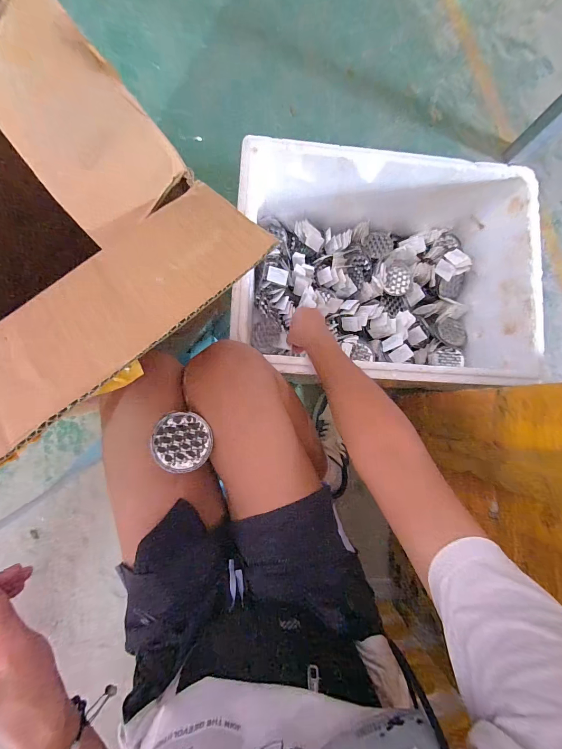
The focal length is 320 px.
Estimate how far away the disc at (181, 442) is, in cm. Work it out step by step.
Edges: (150, 442), (213, 442)
Physical span ~ 8.3 cm
Span in pixels = 213 - 150 = 63 px
Distance = focal length * physical span / span in pixels = 320 * 8.3 / 63 = 42.2 cm
